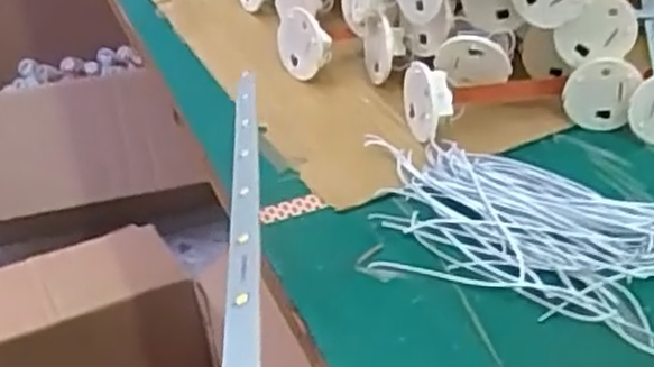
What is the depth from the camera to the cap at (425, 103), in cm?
41.9
